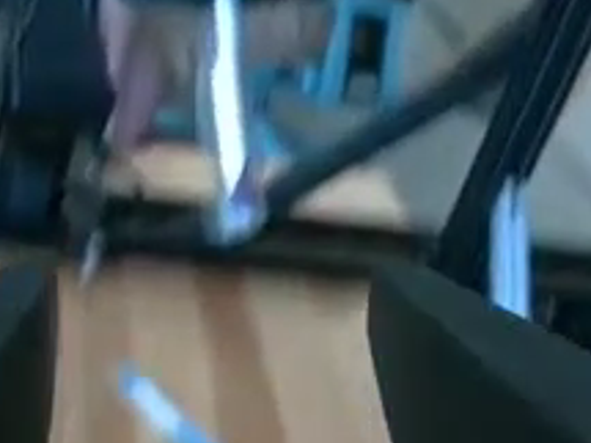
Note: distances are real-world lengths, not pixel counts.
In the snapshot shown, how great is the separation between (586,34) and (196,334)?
0.352 meters

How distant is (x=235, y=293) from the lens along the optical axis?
0.710 metres

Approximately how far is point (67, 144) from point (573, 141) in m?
2.921

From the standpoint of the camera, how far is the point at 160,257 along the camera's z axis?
2.340 ft

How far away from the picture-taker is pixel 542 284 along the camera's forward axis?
0.816m

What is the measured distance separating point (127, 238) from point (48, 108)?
0.440 ft

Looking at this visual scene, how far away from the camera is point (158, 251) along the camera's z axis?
709 mm

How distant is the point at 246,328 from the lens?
67.7cm

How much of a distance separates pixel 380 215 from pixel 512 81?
20.7cm

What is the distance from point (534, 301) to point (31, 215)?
1.427 ft

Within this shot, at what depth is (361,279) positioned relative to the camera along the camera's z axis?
76.8 centimetres

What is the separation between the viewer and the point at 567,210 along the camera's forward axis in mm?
2974

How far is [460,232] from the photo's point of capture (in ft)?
2.501

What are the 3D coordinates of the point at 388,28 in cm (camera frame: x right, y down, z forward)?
(20.8, -44.8, 211.0)

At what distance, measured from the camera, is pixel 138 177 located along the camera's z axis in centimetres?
76.8

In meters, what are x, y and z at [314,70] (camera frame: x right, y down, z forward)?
(0.038, -0.357, 2.121)

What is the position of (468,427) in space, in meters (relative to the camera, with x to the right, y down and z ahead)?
(0.015, 0.019, 0.087)
